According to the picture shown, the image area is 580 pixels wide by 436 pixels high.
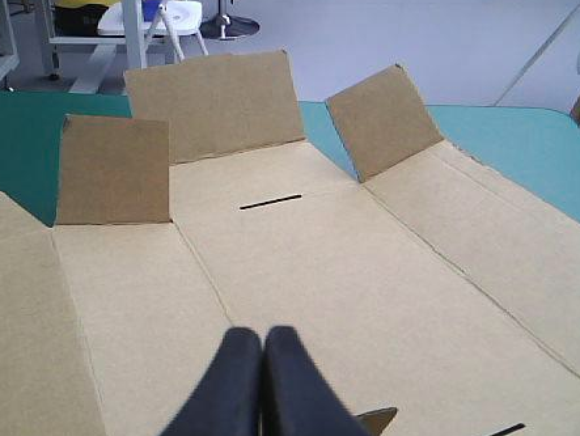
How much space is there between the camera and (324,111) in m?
0.771

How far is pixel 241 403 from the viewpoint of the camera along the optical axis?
9.1cm

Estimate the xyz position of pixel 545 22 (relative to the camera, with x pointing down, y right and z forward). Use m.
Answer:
(-1.071, 1.393, 3.642)

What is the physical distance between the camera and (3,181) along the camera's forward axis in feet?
1.933

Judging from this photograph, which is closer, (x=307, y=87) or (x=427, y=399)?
(x=427, y=399)

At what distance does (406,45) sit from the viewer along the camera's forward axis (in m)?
3.212

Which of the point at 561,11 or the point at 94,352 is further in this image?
the point at 561,11

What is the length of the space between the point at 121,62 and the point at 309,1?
1.459 meters

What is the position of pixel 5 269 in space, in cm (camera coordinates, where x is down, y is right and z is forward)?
(3.7, -20.5, 45.9)

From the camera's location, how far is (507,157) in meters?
0.693

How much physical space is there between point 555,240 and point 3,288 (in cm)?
41.1

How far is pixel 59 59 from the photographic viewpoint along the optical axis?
2870 millimetres

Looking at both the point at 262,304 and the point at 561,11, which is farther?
the point at 561,11

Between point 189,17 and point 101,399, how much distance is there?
84.09 inches

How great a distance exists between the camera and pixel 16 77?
2.654 m

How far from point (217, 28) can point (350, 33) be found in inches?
26.83

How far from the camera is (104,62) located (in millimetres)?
2789

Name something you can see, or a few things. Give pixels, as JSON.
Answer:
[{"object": "box", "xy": [356, 259]}]
